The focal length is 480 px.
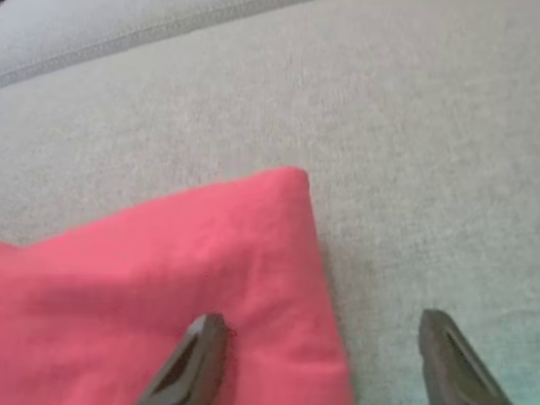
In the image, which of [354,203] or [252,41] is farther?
[252,41]

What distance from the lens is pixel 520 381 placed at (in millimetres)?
98

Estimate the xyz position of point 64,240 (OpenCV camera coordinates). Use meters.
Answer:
(-0.053, 0.010, 0.131)

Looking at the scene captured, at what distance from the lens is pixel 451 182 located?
151mm

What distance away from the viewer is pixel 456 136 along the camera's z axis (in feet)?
0.55

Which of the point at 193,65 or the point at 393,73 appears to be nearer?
the point at 393,73

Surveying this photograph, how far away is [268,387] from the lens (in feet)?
0.31

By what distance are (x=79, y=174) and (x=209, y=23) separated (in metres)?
0.38

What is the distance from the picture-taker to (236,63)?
269mm

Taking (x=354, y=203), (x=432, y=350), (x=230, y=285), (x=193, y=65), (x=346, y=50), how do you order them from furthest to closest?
(x=193, y=65)
(x=346, y=50)
(x=354, y=203)
(x=230, y=285)
(x=432, y=350)

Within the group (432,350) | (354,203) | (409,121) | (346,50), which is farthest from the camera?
(346,50)

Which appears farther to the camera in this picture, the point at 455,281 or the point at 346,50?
the point at 346,50

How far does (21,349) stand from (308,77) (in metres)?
0.17

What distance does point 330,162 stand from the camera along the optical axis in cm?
17.4

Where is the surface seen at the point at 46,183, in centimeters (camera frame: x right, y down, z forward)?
(-9.6, -0.7, 22.1)

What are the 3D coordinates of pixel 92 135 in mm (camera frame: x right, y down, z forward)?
(-83, -30, 244)

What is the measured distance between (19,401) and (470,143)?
15.0 cm

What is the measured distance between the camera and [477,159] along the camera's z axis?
156 millimetres

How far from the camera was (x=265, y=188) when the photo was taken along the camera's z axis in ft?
0.42

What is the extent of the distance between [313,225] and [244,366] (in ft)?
0.14

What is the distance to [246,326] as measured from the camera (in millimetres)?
106

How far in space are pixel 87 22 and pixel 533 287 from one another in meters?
0.58

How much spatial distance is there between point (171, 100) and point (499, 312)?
0.19 m
